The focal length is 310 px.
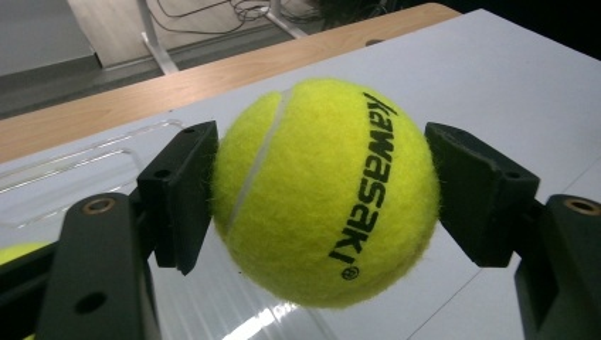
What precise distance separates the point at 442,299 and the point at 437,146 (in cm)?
16.2

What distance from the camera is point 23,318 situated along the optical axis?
64 mm

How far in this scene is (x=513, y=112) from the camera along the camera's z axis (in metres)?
0.37

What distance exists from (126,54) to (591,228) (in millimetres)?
1903

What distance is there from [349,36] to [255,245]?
508mm

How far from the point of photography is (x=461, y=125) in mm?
347

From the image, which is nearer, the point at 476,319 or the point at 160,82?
the point at 476,319

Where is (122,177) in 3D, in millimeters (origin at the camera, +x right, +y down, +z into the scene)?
(-150, 7, 258)

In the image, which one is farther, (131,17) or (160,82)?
(131,17)

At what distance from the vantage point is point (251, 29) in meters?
1.87

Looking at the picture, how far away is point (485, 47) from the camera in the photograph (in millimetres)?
481

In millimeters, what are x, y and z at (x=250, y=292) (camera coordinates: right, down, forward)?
(-33, 82, 205)

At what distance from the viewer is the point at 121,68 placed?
4.933 feet

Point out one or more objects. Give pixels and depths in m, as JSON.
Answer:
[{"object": "yellow-green tennis ball", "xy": [325, 191], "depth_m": 0.075}]

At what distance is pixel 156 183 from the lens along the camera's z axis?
0.07 meters

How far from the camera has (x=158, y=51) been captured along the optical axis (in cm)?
154.3

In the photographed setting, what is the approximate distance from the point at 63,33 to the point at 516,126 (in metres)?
1.70

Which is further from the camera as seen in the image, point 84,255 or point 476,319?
point 476,319
